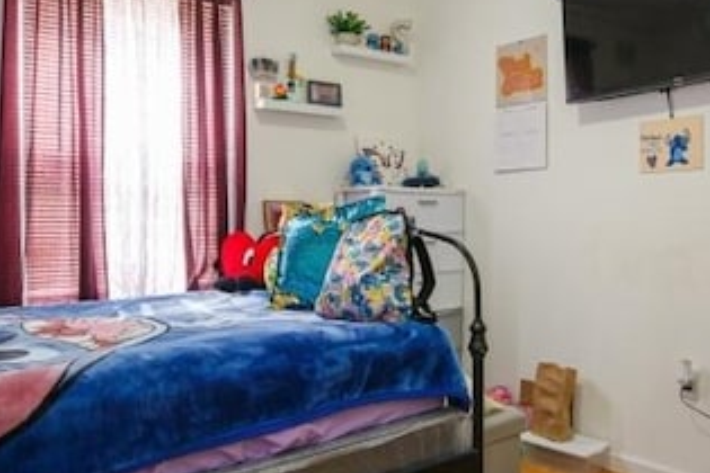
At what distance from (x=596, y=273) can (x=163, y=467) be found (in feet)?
7.08

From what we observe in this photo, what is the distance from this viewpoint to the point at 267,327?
1768 millimetres

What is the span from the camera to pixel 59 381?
1343 mm

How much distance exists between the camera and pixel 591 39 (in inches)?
110

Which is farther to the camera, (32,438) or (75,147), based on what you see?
(75,147)

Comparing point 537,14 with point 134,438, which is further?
point 537,14

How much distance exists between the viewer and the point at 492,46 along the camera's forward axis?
343cm

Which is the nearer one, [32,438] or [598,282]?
[32,438]

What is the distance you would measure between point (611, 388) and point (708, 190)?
0.97 meters

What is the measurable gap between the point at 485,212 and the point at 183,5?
183 centimetres

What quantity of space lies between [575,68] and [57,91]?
2.24 m

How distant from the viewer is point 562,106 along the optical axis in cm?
306

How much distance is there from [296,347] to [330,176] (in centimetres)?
206

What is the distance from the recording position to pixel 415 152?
154 inches

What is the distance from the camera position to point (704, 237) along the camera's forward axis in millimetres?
2521

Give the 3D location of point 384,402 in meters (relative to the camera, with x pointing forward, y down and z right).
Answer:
(1.80, 0.45, 0.08)

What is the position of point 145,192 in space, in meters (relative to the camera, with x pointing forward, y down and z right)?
(3.02, -0.20, -0.95)

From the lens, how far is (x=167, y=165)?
10.1 ft

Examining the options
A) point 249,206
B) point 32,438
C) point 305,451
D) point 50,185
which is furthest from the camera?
point 249,206

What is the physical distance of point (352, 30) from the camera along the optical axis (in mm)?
3551

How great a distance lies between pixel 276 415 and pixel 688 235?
1.87 m

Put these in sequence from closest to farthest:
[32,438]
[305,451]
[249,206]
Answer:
[32,438] < [305,451] < [249,206]

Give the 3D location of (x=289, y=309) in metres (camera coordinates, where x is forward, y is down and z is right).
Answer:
(2.25, 0.25, -0.22)
